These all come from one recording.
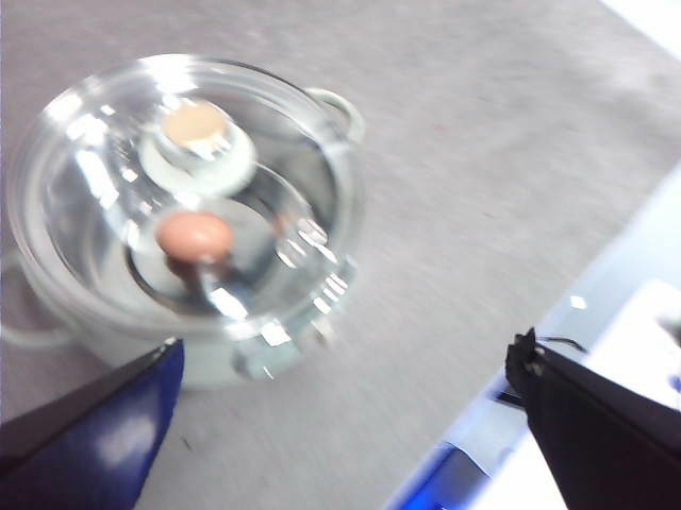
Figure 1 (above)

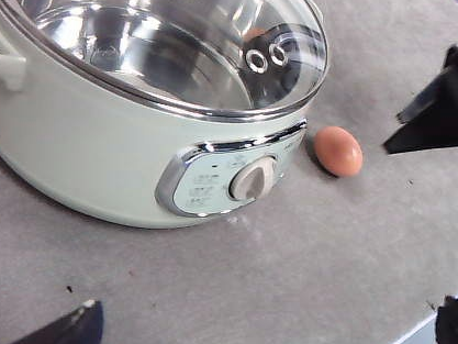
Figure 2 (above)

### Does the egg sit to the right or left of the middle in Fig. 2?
right

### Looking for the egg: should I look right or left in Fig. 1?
left

